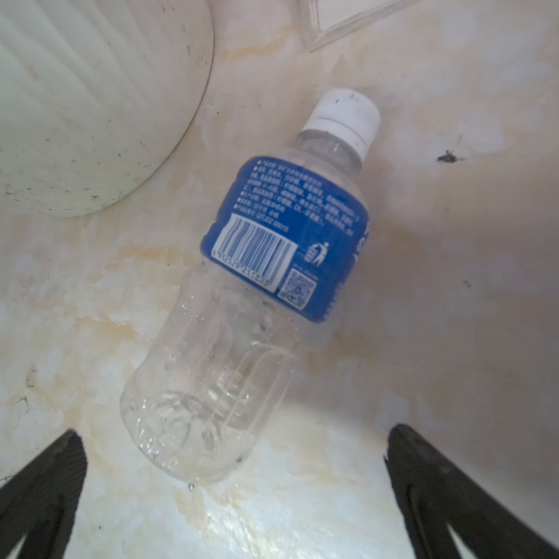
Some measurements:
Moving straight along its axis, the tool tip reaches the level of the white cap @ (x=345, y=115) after 8 cm.
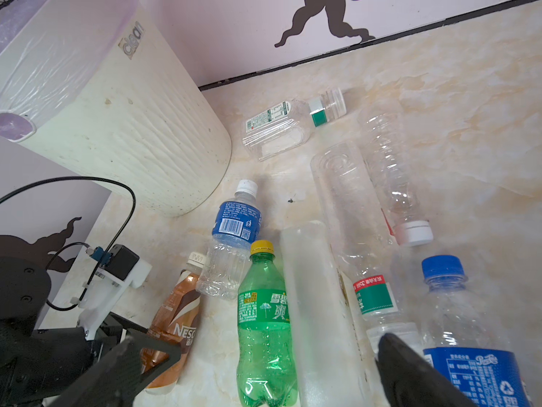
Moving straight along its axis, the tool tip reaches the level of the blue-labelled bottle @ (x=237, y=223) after 22 cm.
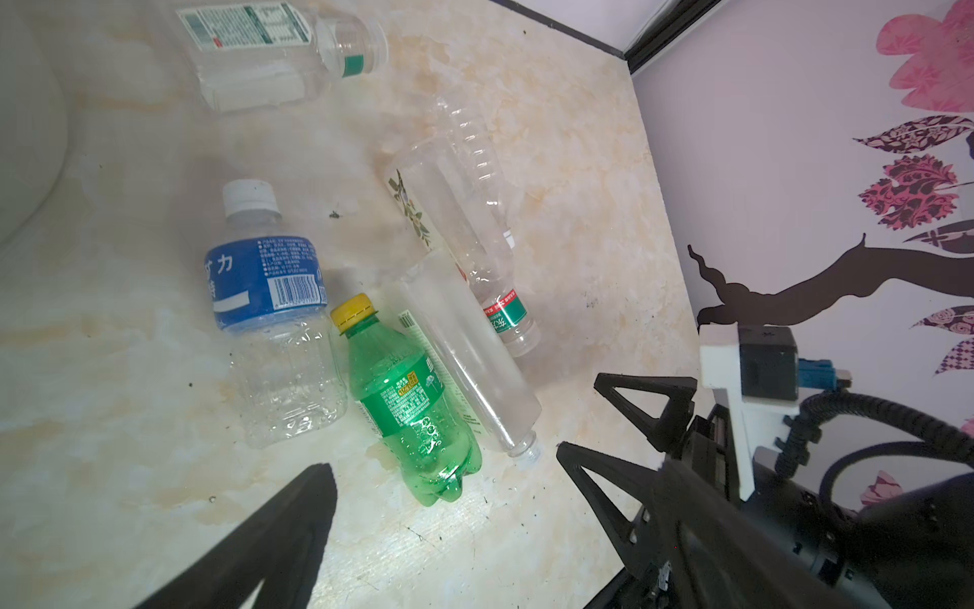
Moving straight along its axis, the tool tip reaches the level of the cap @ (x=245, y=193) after 17 cm.
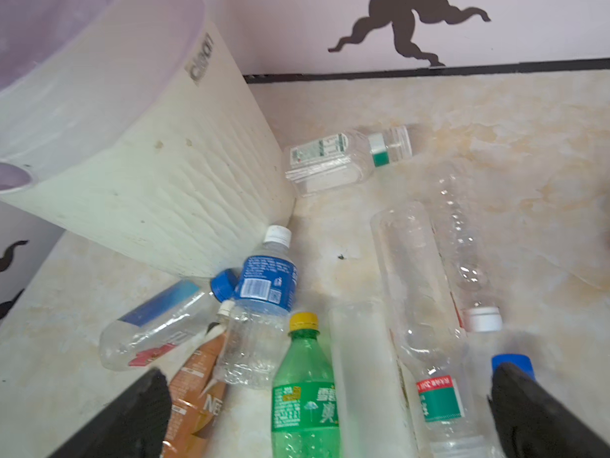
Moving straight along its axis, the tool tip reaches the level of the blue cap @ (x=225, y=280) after 25 cm.
